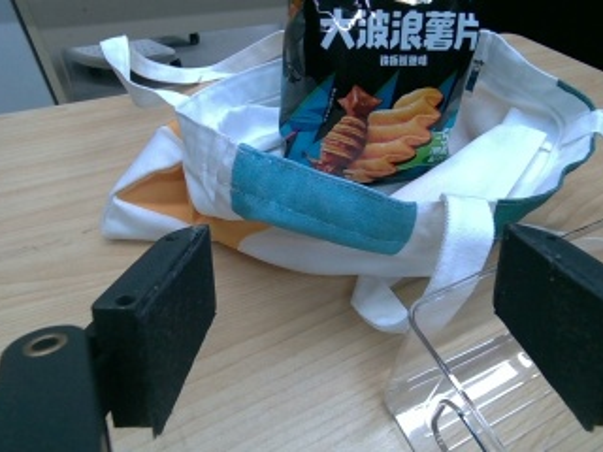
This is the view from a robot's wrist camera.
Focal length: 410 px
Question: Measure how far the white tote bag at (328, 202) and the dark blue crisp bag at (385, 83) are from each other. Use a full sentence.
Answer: The distance separating the white tote bag at (328, 202) and the dark blue crisp bag at (385, 83) is roughly 11.4 cm.

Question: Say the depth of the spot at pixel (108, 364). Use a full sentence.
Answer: From where the picture was taken, the spot at pixel (108, 364) is about 6.7 cm away.

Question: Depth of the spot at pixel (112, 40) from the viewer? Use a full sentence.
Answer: The range from the camera to the spot at pixel (112, 40) is 34.1 cm.

